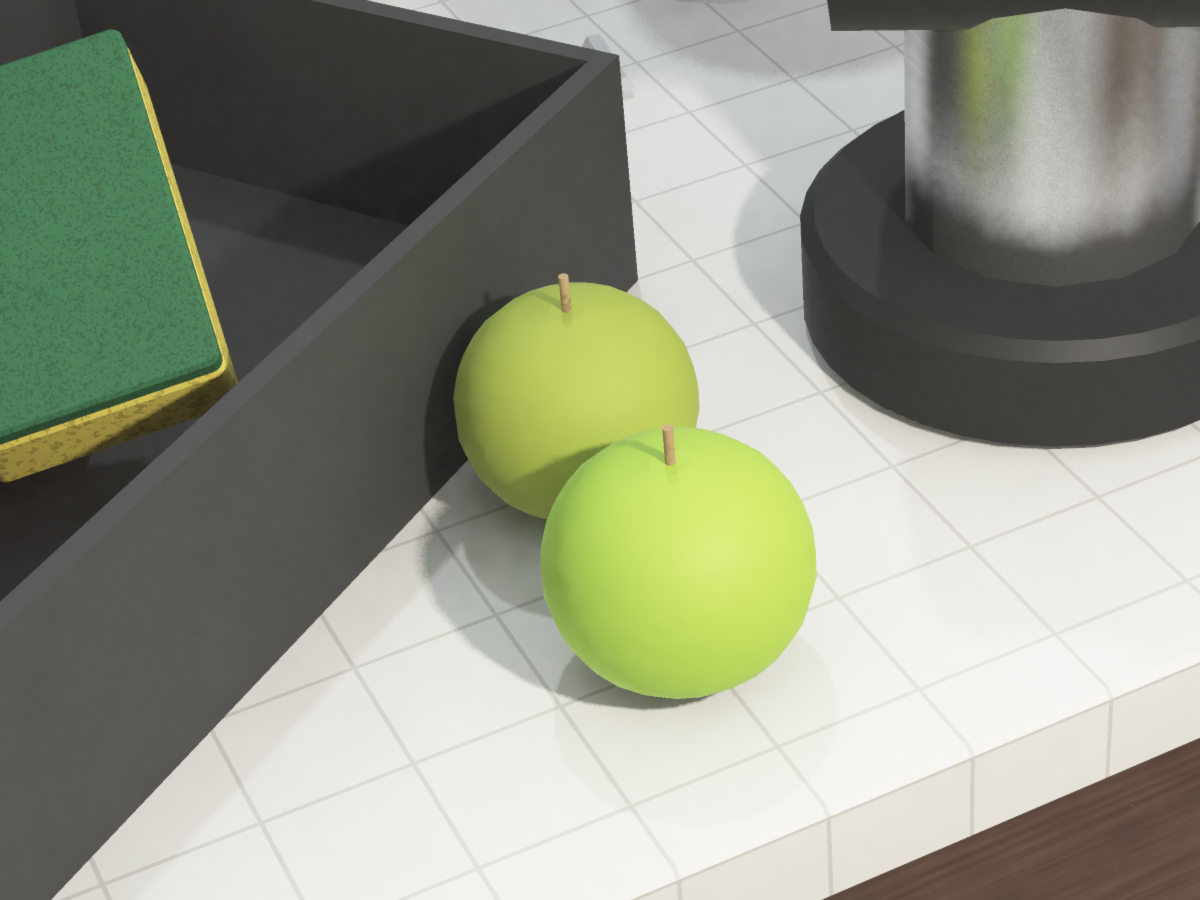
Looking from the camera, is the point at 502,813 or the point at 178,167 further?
the point at 178,167

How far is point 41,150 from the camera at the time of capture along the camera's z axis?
0.650m

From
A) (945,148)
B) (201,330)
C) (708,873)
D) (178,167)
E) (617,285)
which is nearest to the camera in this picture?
(708,873)

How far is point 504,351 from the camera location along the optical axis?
25.57 inches

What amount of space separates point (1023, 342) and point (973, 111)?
6.0 cm

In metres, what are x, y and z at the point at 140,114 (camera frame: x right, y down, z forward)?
(-0.115, -0.084, 0.652)

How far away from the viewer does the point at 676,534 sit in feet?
1.922

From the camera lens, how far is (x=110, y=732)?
59.1 centimetres

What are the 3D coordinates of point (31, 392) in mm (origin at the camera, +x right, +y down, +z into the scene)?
(-136, -14, 626)

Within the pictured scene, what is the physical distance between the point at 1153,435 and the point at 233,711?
9.79 inches

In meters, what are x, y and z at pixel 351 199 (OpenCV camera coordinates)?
(-0.076, -0.077, 0.799)

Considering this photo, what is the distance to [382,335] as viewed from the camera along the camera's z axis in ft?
2.130

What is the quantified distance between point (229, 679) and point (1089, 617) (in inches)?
8.22

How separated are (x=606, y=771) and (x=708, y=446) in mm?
79

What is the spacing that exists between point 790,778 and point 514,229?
0.579 ft

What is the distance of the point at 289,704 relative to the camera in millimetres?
633

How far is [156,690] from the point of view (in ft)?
1.978

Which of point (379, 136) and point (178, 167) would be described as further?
point (178, 167)

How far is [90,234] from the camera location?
0.641 m

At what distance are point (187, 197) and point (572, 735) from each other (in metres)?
0.276

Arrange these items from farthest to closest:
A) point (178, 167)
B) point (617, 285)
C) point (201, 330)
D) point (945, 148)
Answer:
1. point (178, 167)
2. point (617, 285)
3. point (945, 148)
4. point (201, 330)

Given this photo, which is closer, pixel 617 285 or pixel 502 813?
pixel 502 813

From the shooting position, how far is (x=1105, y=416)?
0.676 m
